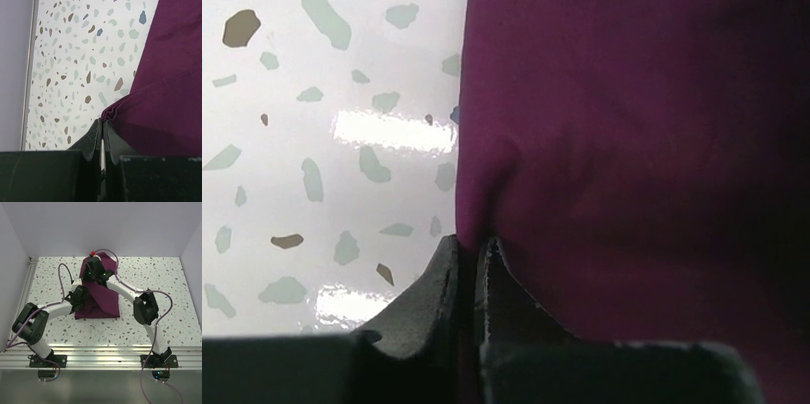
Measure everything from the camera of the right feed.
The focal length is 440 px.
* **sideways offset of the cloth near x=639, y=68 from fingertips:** 2.6 inches right
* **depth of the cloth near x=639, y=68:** 7.2 inches
